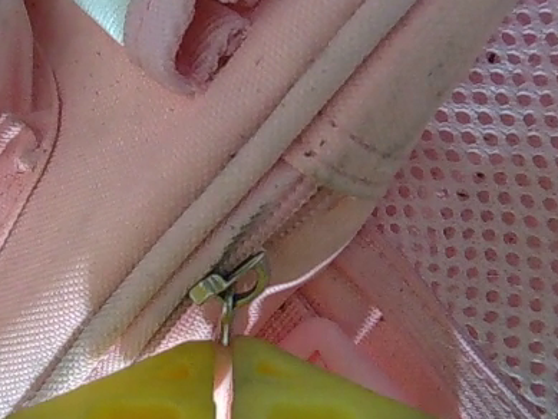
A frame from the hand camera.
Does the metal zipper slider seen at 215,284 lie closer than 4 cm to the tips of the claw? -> yes
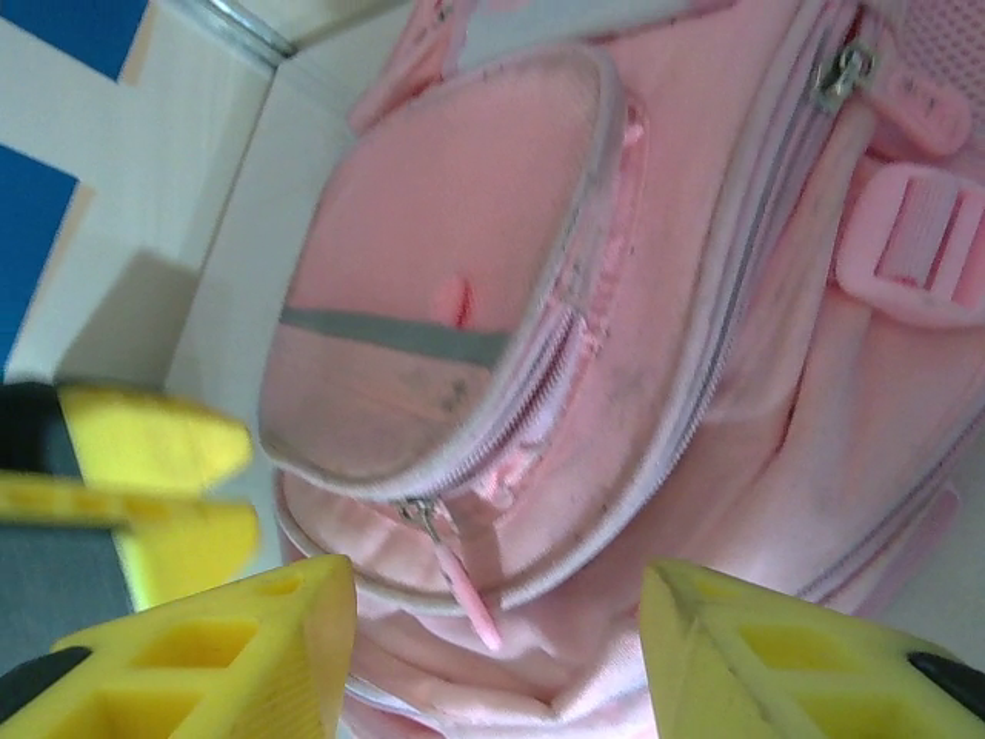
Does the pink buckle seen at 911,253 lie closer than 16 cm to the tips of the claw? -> yes
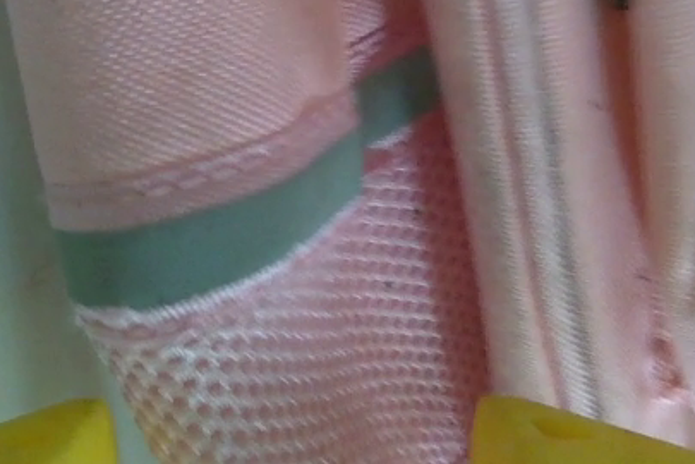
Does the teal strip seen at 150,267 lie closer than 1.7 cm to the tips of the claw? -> no
